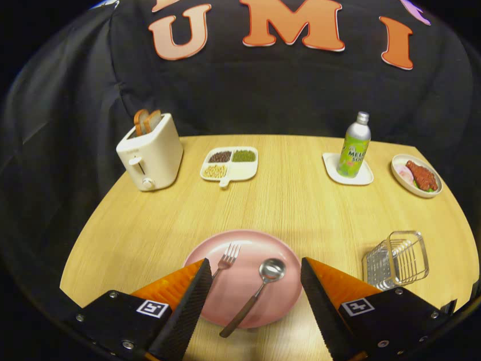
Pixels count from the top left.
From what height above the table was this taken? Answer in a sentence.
The camera is at 34.2 cm.

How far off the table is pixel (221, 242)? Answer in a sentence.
It's 1.6 cm up.

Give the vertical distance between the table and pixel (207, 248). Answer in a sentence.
It's 1.8 cm up.

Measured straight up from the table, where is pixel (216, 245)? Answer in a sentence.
It's 1.6 cm up.

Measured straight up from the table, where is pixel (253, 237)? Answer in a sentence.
It's 2.0 cm up.

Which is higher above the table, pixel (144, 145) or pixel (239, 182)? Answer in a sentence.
Pixel (144, 145) is higher.

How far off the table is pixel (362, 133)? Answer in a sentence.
Its height is 16.0 cm.

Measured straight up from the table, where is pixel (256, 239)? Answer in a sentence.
Its height is 1.6 cm.

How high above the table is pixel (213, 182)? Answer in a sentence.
It's 0.0 cm up.

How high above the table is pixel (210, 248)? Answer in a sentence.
It's 1.6 cm up.

